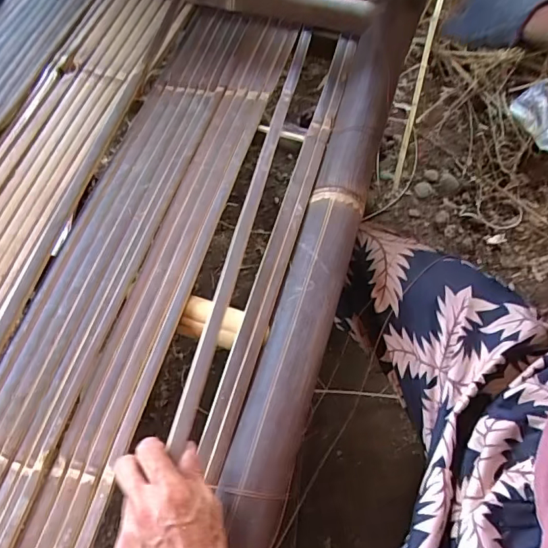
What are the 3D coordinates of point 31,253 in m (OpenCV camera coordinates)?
(-0.271, -0.022, 0.516)

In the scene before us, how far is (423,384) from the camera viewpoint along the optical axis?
0.560 meters

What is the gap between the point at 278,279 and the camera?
1.745 feet

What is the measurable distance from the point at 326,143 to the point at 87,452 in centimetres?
44.2

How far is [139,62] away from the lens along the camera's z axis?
0.623 metres

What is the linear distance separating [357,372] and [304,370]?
1.079ft

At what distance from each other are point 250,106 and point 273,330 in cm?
29.9

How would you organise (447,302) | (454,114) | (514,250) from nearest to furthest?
(447,302) → (514,250) → (454,114)

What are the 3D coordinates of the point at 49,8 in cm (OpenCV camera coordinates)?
(-32.9, -38.8, 67.8)

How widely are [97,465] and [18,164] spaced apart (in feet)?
1.217

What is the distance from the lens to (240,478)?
0.455m

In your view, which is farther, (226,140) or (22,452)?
(226,140)

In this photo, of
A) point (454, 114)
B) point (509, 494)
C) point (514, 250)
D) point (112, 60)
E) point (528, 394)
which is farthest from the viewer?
point (454, 114)

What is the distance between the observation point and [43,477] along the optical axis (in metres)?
0.438

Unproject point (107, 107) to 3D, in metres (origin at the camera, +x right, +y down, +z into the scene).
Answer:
(-0.214, -0.213, 0.599)

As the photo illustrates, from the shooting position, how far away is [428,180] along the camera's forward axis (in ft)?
3.095

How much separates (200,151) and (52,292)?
0.794 feet

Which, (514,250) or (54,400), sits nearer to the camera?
(54,400)

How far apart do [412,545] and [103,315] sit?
0.375 metres

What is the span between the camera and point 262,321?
51.3 centimetres

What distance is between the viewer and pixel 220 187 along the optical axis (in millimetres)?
565

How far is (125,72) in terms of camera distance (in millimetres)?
628

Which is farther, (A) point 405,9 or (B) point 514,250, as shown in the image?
(B) point 514,250
